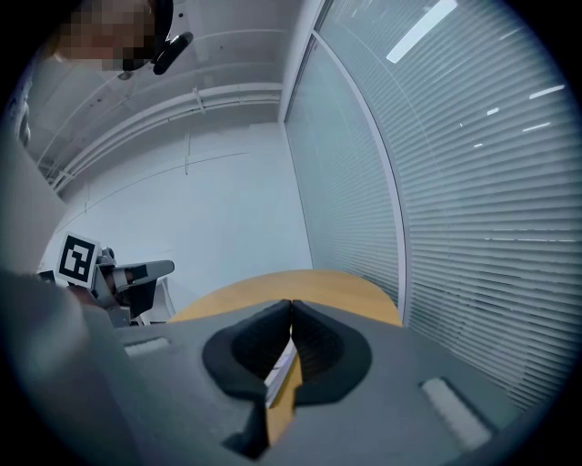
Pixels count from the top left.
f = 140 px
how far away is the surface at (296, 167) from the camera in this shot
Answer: 1450 millimeters
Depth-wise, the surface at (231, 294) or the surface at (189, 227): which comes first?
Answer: the surface at (231, 294)
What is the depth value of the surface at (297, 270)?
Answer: 986 millimeters
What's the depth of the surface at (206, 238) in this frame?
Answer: 1532 millimeters
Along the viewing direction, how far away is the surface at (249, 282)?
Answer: 906 millimeters
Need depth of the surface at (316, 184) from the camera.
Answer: 1094 millimeters
